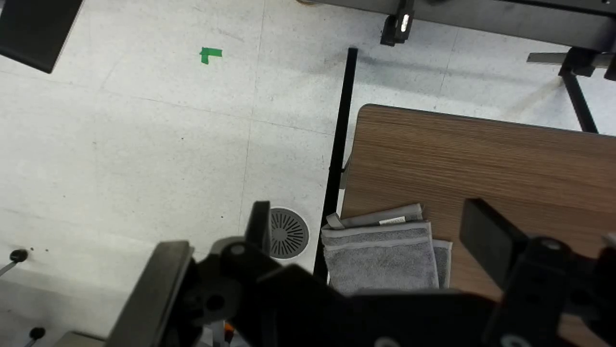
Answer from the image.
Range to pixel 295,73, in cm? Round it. 123 centimetres
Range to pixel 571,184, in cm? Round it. 52 centimetres
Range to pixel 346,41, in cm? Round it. 117 centimetres
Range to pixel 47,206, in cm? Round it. 154 centimetres
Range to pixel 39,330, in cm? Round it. 180 centimetres
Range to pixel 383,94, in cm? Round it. 122 centimetres
